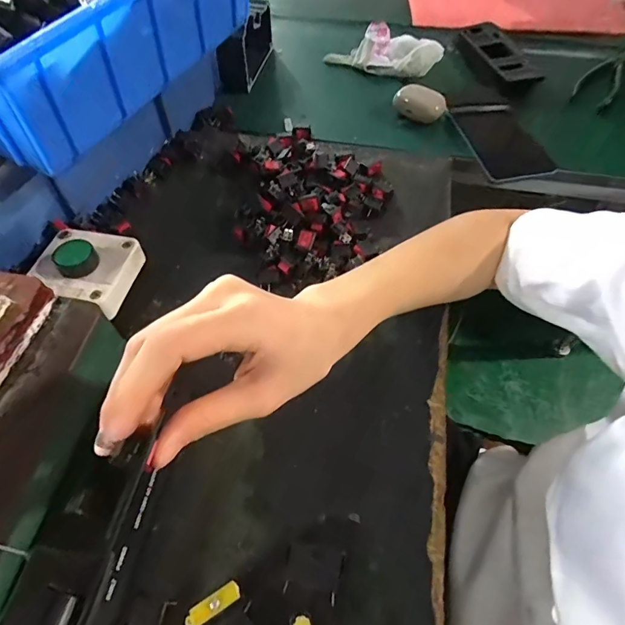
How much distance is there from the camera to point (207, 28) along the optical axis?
393mm

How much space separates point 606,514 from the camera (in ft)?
0.771

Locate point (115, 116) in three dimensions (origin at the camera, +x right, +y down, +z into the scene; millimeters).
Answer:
(-153, -152, 339)

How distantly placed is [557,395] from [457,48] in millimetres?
815

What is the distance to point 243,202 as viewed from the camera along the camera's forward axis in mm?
418

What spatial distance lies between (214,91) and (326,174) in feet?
0.595

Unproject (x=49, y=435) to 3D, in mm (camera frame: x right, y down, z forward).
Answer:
(-159, 74, 263)

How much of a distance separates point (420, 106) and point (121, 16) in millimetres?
323

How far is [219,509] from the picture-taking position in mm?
284

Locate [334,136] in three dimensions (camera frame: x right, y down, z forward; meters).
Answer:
(0.025, -0.202, 0.503)

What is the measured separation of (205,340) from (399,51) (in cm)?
53.1

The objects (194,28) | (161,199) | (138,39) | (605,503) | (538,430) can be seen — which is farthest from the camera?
(538,430)

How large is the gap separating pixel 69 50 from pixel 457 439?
0.487 m

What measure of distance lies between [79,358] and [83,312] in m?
0.032

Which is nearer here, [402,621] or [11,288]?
[402,621]

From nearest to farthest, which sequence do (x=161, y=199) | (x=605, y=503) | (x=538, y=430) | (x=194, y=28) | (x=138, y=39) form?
(x=605, y=503), (x=138, y=39), (x=194, y=28), (x=161, y=199), (x=538, y=430)

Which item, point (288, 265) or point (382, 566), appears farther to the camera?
point (288, 265)

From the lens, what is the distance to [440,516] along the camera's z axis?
0.280 metres

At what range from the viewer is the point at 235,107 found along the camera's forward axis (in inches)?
20.24

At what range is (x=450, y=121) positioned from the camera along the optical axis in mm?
499

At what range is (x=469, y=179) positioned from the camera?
1.709 ft

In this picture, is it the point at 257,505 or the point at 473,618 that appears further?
the point at 473,618

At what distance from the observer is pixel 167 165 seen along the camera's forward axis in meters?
0.460
